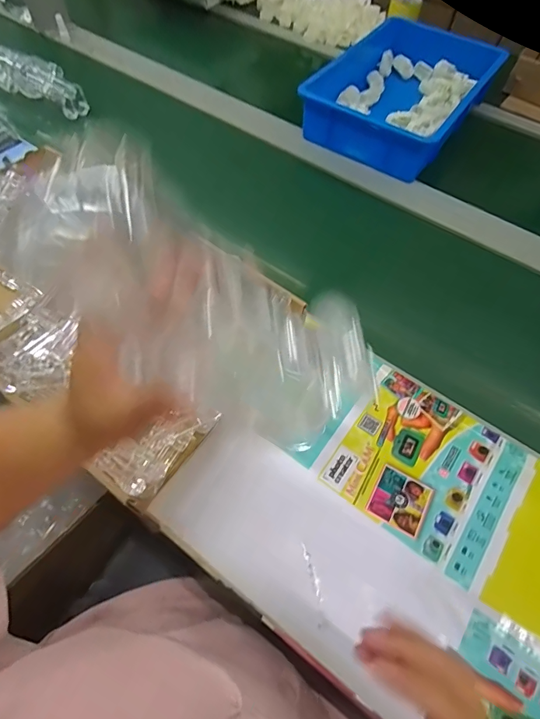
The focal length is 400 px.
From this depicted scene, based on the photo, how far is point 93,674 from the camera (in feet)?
0.821

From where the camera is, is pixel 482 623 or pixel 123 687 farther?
pixel 482 623

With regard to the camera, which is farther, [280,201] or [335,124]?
[280,201]

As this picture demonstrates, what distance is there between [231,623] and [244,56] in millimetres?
1463

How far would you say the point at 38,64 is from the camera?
837 mm

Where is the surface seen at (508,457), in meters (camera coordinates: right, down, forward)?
(0.287, 0.118, 0.486)

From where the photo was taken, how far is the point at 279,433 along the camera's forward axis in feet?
1.634

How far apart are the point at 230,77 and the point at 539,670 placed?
1590 mm

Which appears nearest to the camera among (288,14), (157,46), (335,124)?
(335,124)

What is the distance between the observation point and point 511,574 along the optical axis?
42.6 centimetres

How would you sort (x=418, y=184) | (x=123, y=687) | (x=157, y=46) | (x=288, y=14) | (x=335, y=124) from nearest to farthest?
(x=123, y=687), (x=335, y=124), (x=418, y=184), (x=288, y=14), (x=157, y=46)

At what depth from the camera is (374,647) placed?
0.751 feet

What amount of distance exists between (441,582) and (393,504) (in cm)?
8.7

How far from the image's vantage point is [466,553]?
43.6cm

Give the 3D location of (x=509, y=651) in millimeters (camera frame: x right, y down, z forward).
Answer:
(234, 285, 394)

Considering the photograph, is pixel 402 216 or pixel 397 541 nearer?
pixel 397 541

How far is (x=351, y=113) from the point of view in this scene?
0.717 metres

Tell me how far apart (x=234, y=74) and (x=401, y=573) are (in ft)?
4.839

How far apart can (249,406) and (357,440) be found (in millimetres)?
139

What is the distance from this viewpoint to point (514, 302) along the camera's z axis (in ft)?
2.610

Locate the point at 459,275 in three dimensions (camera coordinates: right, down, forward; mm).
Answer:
(410, -181, 874)

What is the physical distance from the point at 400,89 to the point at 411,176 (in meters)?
0.301

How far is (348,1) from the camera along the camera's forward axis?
1043 millimetres
